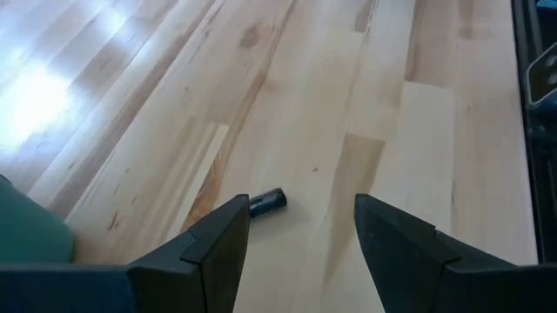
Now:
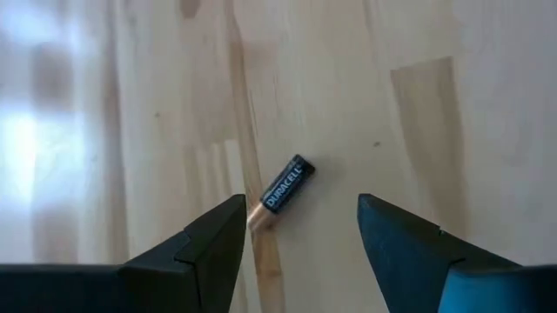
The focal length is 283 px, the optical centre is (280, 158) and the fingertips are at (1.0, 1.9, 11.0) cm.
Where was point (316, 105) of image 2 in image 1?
[290, 132]
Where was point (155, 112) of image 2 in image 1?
[186, 86]
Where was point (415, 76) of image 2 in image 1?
[358, 143]
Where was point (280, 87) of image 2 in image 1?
[275, 111]
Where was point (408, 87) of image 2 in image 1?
[351, 148]
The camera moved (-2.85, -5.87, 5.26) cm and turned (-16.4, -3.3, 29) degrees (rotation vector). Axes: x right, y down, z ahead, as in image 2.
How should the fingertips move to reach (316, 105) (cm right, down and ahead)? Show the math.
Match in image 1: (290, 132)
Lens distortion: small
Without the rotation = (290, 132) rotated by (16.4, 3.3, -29) degrees = (271, 43)
Disparity in y = 43 - 105 = -62 px
Pixels from centre = 43 - 158 = -115 px
Depth = (focal length * move down - pixels from centre * move ahead) / disparity = (283 * (-5.87) - (-115) * 5.26) / (-62) = (-1661.21 - (-604.9)) / (-62) = -1056.31 / (-62) = 17.0 cm
Right of the camera = (x - centre x) * depth / focal length = (316 - 280) * 17.0 / 283 = 2.2 cm
Down from the camera = (y - centre y) * depth / focal length = (105 - 158) * 17.0 / 283 = -3.2 cm
Offset = (right, down, depth) - fingertips = (2.2, -3.2, 17.0) - (1.0, 1.9, 11.0) = (1.2, -5.1, 6.0) cm
Between the fingers? no
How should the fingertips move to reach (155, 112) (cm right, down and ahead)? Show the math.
Match in image 1: (186, 86)
Lens distortion: small
Without the rotation = (186, 86) rotated by (16.4, 3.3, -29) degrees = (150, 55)
Disparity in y = 55 - 112 = -57 px
Pixels from centre = 55 - 158 = -103 px
Depth = (focal length * move down - pixels from centre * move ahead) / disparity = (283 * (-5.87) - (-103) * 5.26) / (-57) = (-1661.21 - (-541.78)) / (-57) = -1119.43 / (-57) = 19.6 cm
Right of the camera = (x - centre x) * depth / focal length = (155 - 280) * 19.6 / 283 = -8.7 cm
Down from the camera = (y - centre y) * depth / focal length = (112 - 158) * 19.6 / 283 = -3.2 cm
Offset = (right, down, depth) - fingertips = (-8.7, -3.2, 19.6) - (1.0, 1.9, 11.0) = (-9.7, -5.1, 8.6) cm
Between the fingers? no
